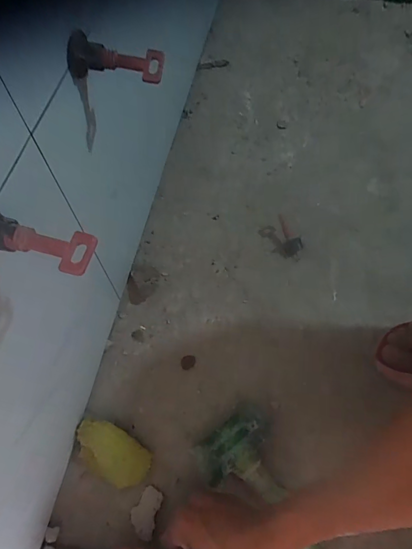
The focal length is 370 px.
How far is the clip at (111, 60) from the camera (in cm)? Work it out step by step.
Opposite edges: (66, 53), (164, 59)
Physical size ≈ 7.8 cm
Size in pixels = √((164 - 66)² + (59 - 53)²) = 98 px
Distance = focal length · physical size / size in pixels = 370 · 7.8 / 98 = 29.4 cm
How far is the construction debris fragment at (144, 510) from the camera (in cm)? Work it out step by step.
Opposite edges: (152, 485), (138, 537)
Physical size ≈ 6.0 cm
Size in pixels = √((152 - 138)² + (537 - 485)²) = 54 px
Distance = focal length · physical size / size in pixels = 370 · 6.0 / 54 = 41.1 cm
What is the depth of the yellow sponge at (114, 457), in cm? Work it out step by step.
Opposite edges: (76, 430), (145, 476)
Physical size ≈ 9.6 cm
Size in pixels = √((145 - 76)² + (476 - 430)²) = 83 px
Distance = focal length · physical size / size in pixels = 370 · 9.6 / 83 = 42.8 cm
